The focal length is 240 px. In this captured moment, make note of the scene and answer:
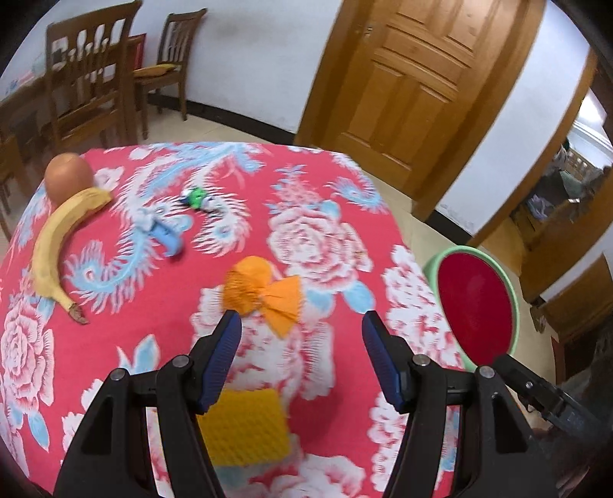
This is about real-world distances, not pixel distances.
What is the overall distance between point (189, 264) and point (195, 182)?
0.403ft

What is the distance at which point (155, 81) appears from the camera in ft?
3.093

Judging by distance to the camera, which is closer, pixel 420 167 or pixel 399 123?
pixel 399 123

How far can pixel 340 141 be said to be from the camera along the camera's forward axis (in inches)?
58.14

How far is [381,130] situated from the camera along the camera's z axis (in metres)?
1.313

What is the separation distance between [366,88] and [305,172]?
127.4 centimetres

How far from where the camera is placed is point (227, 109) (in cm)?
139.2

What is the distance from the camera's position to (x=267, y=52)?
40.03 inches

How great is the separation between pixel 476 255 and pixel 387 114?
123.7 cm

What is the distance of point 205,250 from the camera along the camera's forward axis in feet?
0.694

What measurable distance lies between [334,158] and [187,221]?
28.3cm

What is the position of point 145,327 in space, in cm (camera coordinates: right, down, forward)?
(-12.8, 5.9, 15.1)

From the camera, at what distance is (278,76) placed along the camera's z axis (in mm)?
1121

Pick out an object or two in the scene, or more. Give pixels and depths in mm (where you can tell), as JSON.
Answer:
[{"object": "red floral cloth", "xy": [153, 345], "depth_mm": 145}, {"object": "round brown fruit", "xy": [68, 176]}, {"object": "small blue scrap", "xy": [168, 236], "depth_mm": 196}, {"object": "crumpled orange wrapper", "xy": [264, 293], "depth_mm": 184}, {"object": "banana", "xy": [57, 253]}, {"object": "wooden door", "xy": [406, 84], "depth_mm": 1036}]

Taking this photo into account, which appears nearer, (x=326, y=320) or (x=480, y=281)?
(x=326, y=320)

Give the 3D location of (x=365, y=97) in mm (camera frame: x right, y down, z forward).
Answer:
(377, -975, 1204)

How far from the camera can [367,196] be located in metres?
0.348

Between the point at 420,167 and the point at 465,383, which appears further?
the point at 420,167
